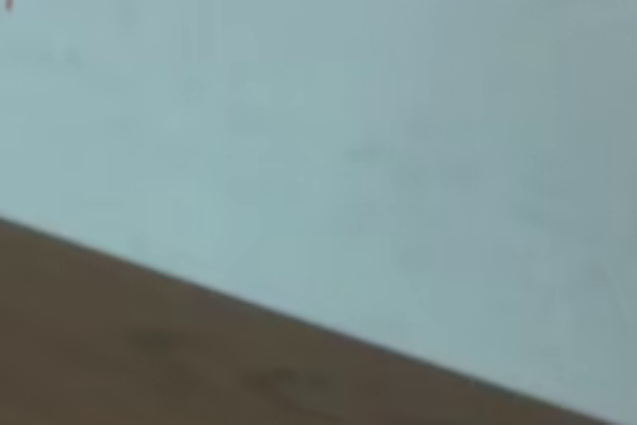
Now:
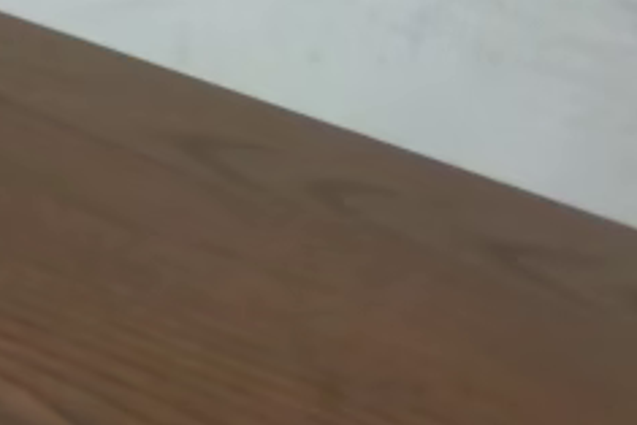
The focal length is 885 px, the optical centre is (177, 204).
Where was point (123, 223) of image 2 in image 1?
[79, 424]
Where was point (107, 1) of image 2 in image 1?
[74, 201]
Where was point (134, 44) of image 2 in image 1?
[98, 238]
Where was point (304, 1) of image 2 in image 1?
[249, 204]
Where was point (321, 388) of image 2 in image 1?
out of view
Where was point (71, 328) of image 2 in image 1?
out of view
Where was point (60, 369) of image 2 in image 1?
out of view
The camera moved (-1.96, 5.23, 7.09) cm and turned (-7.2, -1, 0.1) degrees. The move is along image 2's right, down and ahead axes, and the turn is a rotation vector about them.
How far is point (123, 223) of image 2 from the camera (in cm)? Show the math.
Match in image 1: (79, 424)
Lens distortion: small
With the camera's turn undone = (79, 424) rotated by (7.2, 1, -0.1) degrees = (97, 309)
Shift in y = 309 − 223 = 86 px
Pixels from centre = 309 − 204 = 105 px
Depth = (focal length × move down − pixels from centre × move ahead) / shift = (885 × 5.23 − 105 × 7.09) / 86 = (4628.55 − 744.45) / 86 = 3884.1 / 86 = 45.2 cm
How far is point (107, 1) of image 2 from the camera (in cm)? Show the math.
Match in image 1: (74, 201)
Lens distortion: small
With the camera's turn undone = (74, 201) rotated by (7.2, 1, -0.1) degrees = (89, 89)
Shift in y = 89 − 1 = 88 px
Pixels from centre = 89 − 204 = -115 px
Depth = (focal length × move down − pixels from centre × move ahead) / shift = (885 × 5.23 − (-115) × 7.09) / 88 = (4628.55 − (-815.35)) / 88 = 5443.9 / 88 = 61.9 cm
